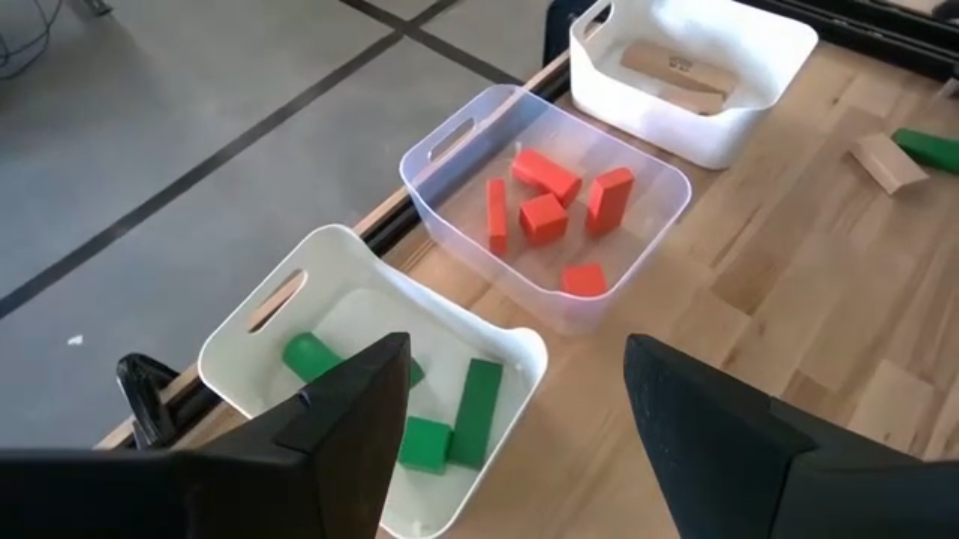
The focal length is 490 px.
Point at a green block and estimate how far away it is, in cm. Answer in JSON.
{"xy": [484, 376], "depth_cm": 35.5}
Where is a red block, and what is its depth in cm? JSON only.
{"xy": [537, 171], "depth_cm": 44.3}
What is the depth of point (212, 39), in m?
2.196
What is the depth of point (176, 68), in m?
2.101
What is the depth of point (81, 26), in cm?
229.7
